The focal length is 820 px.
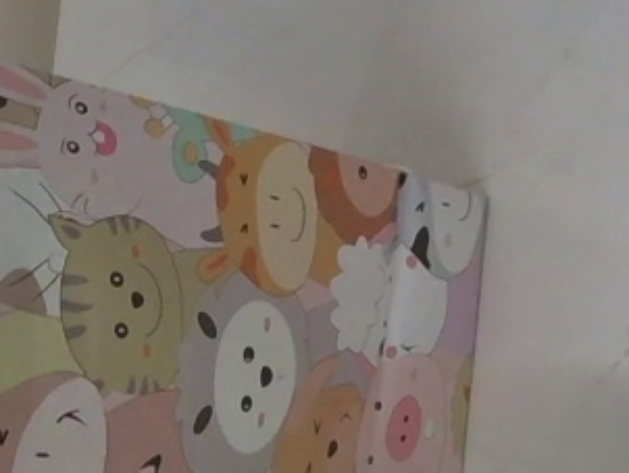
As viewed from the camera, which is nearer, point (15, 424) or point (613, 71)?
point (15, 424)

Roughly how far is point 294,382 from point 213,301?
0.051m

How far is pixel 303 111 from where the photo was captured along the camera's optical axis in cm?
48.9

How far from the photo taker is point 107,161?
0.788 ft

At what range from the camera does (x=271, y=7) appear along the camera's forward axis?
0.525 meters

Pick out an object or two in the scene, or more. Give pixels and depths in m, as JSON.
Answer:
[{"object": "gift bag", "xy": [194, 432], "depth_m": 0.262}]

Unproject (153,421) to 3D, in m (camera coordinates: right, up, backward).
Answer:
(-0.049, -0.056, -0.248)

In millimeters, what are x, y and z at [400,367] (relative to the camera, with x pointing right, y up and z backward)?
(37, -56, -344)

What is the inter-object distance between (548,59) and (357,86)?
0.121 meters

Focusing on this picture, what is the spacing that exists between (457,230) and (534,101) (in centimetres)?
6.9

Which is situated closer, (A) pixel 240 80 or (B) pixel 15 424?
(B) pixel 15 424

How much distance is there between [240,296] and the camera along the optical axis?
280mm

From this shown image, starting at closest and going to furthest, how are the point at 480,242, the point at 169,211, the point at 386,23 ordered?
the point at 169,211
the point at 480,242
the point at 386,23

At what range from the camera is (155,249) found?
0.252 meters

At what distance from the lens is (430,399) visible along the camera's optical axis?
354mm

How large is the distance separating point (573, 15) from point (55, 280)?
0.841 feet

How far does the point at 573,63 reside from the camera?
1.184 ft

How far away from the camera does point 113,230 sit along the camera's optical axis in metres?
0.240
